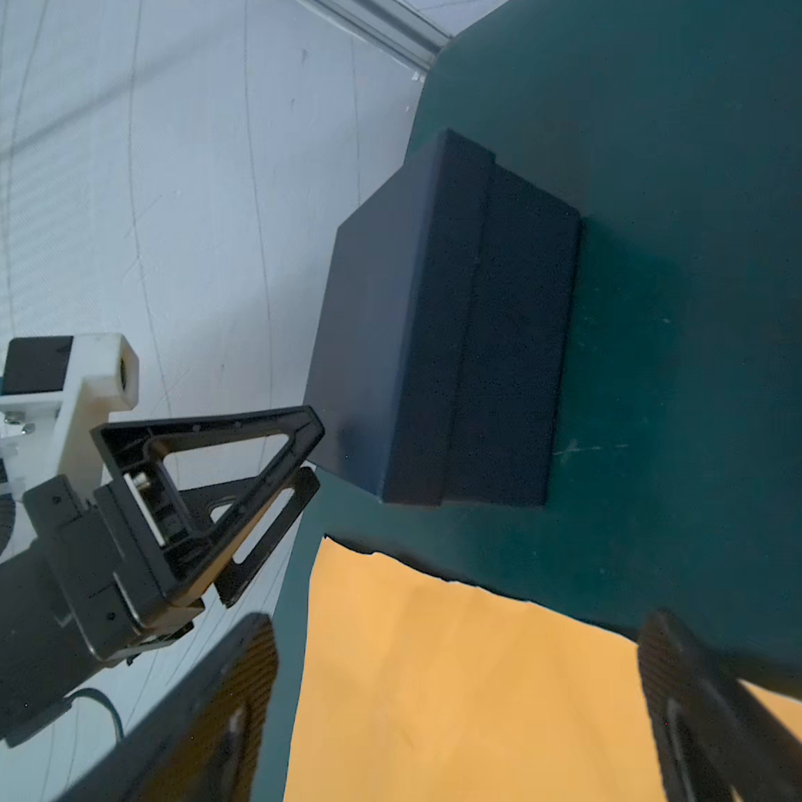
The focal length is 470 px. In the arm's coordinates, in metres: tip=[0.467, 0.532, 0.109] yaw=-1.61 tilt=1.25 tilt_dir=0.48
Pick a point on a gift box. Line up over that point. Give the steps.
Gift box: at (418, 329)
Where the gripper would land: (697, 649)
Gap right in the picture: about -0.037 m
Gap up in the picture: about 0.098 m
Picture right, in the arm's axes = (cos(yaw), sin(yaw)) = (cos(-1.61), sin(-1.61)) = (-0.039, -0.999)
Picture up, in the arm's axes = (-sin(yaw), cos(yaw)) = (0.999, -0.039)
Move = gap right * picture right + gap up * picture up = -0.037 * (-0.039, -0.999) + 0.098 * (0.999, -0.039) = (0.099, 0.033) m
New position = tip + move = (0.467, 0.532) + (0.099, 0.033) = (0.566, 0.565) m
Length of the move = sqrt(0.099^2 + 0.033^2) = 0.104 m
Lined up before the move (within 0.02 m)? 0.104 >= 0.02, so no
